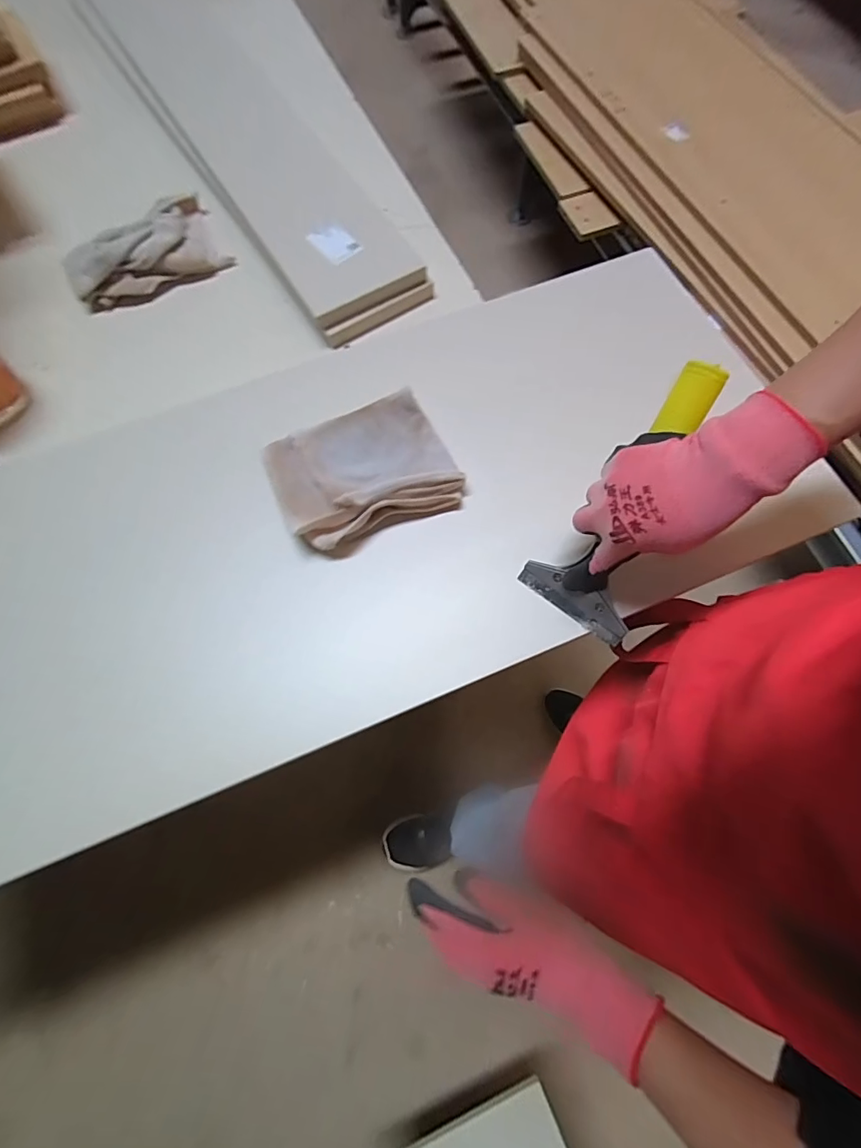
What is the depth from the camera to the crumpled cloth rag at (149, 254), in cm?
55.6
